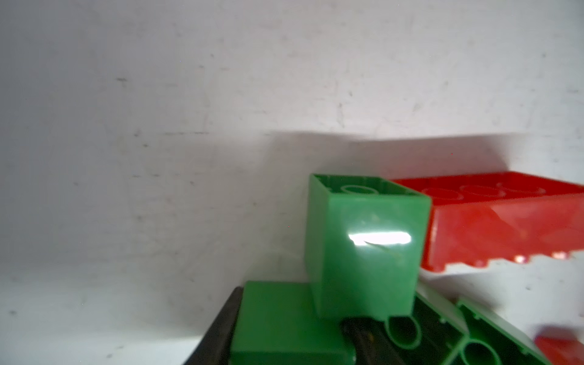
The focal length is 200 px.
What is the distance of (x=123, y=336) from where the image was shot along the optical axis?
9.7 cm

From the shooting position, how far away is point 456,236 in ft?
0.216

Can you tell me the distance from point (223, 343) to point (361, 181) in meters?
0.072

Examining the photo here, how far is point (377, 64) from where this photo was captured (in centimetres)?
8.2

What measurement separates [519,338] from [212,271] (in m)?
0.138

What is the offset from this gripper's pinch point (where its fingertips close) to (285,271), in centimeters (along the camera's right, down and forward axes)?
(-0.2, -0.9, 0.4)

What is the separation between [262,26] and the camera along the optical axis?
77 millimetres

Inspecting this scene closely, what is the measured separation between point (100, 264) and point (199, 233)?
0.148 ft

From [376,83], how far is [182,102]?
7.7cm

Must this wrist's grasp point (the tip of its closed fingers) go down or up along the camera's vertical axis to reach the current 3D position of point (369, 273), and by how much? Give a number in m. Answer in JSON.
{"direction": "up", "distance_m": 0.023}

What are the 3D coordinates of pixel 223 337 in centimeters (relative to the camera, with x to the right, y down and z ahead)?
(-2.2, 4.8, 6.6)

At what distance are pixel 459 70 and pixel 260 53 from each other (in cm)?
8.2

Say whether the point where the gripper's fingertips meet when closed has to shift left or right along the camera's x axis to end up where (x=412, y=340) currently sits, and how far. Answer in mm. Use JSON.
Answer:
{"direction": "right", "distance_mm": 51}

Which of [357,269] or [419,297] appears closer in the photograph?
[357,269]

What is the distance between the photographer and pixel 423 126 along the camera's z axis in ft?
0.288

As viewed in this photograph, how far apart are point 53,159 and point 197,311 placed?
84mm

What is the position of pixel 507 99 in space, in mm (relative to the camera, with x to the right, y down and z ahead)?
(94, -32, 88)

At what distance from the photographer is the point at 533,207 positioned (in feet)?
0.217

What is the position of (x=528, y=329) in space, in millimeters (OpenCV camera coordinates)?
(135, 81, 117)

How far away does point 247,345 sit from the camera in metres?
0.067

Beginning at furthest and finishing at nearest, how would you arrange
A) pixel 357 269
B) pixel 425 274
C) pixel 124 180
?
pixel 425 274
pixel 124 180
pixel 357 269

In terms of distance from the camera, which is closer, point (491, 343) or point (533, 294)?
point (491, 343)

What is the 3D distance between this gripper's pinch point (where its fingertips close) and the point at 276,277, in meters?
0.010

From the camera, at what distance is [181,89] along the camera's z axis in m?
0.079

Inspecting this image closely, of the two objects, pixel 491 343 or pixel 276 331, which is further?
pixel 491 343

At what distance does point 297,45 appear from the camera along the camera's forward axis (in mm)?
79

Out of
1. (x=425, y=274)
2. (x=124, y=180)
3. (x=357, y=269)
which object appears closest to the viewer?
(x=357, y=269)
